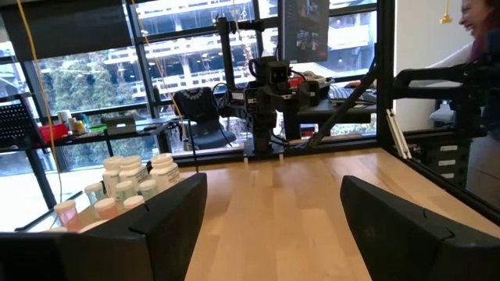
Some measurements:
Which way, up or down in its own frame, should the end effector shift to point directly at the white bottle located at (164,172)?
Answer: down
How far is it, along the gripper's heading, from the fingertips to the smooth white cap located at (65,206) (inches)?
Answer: 9.0 inches
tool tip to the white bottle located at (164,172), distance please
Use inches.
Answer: 16.5 inches
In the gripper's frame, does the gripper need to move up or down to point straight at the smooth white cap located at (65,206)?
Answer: down
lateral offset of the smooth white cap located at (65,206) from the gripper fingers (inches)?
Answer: 11.7 inches left
